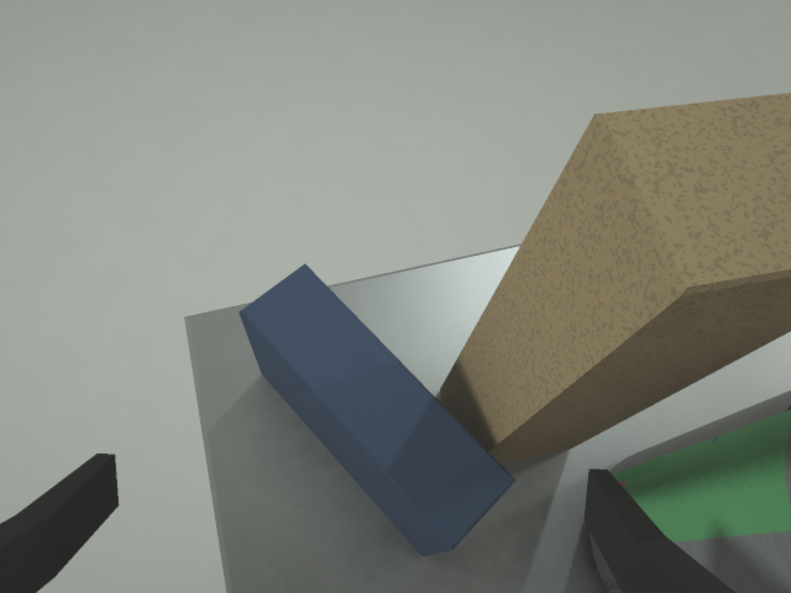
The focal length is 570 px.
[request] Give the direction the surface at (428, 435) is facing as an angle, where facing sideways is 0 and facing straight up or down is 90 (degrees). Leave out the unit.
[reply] 90
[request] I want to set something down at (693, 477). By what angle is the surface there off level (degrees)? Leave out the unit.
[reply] 90
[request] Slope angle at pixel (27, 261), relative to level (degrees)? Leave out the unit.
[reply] 0
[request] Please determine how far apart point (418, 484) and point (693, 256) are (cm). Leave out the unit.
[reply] 9.7
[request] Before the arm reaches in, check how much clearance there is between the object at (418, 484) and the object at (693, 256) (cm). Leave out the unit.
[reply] 0.5
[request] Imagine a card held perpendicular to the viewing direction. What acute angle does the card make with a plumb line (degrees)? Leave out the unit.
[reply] 64
